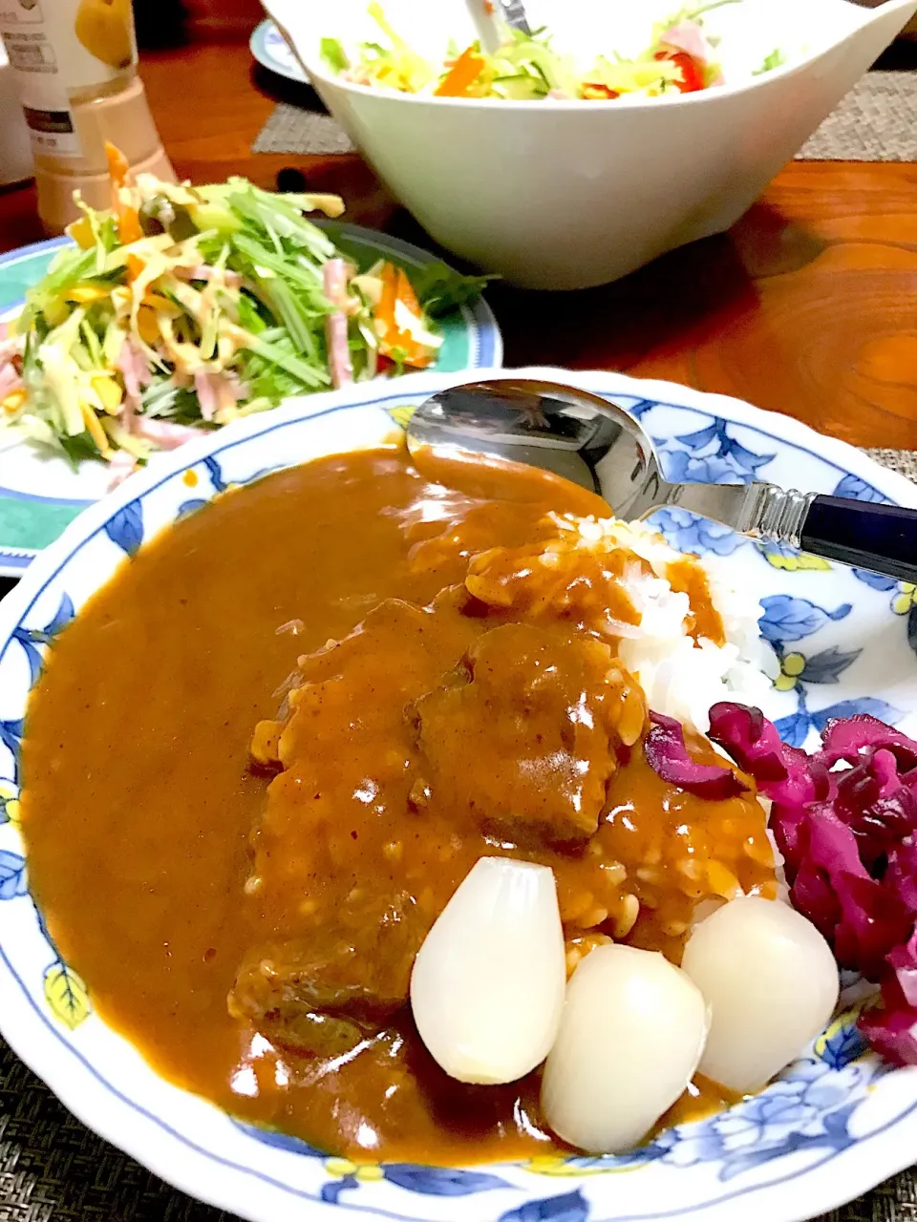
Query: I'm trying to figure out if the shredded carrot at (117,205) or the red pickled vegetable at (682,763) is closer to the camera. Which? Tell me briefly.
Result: The red pickled vegetable.
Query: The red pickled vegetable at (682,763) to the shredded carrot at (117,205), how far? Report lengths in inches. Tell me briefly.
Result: Estimated: 11.6 in.
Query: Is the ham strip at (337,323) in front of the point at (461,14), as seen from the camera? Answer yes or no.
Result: yes
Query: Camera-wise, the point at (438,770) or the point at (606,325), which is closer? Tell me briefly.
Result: The point at (438,770) sits closer.
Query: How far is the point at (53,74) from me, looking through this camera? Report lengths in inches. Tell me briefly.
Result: Roughly 20.7 in from the viewpoint.
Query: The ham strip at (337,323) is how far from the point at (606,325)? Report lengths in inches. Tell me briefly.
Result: Roughly 3.7 in in a straight line.
